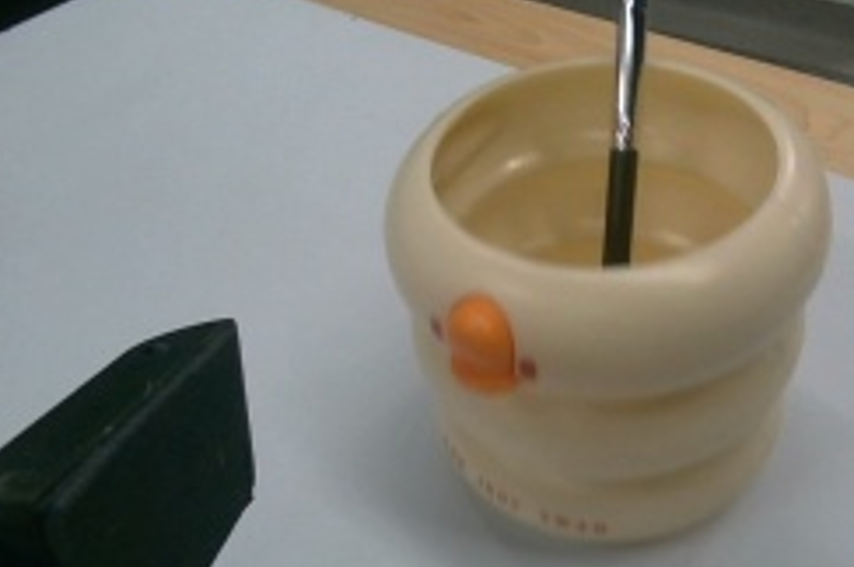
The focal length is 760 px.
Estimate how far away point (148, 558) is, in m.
0.071
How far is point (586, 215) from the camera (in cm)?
22.1
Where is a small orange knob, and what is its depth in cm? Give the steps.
Location: (481, 341)
Endpoints: (476, 294), (486, 388)
Size in the image = √((486 - 476)² + (388 - 294)²) = 95 px
Actual size ≈ 1.9 cm
Distance = focal length · actual size / size in the image = 760 · 1.9 / 95 = 15.2 cm
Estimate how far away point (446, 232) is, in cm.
15.9
